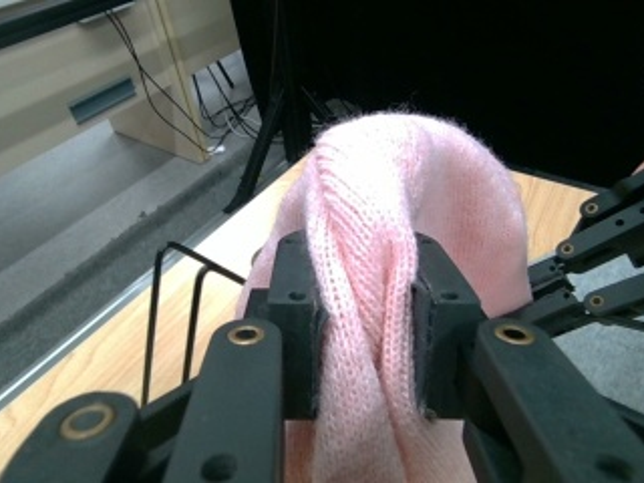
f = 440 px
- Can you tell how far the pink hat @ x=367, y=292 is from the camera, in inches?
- Approx. 3.5 inches
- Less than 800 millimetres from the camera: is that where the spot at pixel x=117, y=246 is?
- No
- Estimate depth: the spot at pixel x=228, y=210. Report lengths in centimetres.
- Approx. 140.7 centimetres
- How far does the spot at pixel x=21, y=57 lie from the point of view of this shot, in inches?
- Approx. 41.1 inches
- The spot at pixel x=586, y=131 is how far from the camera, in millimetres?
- Approx. 1173 millimetres
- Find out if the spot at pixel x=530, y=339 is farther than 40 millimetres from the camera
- Yes
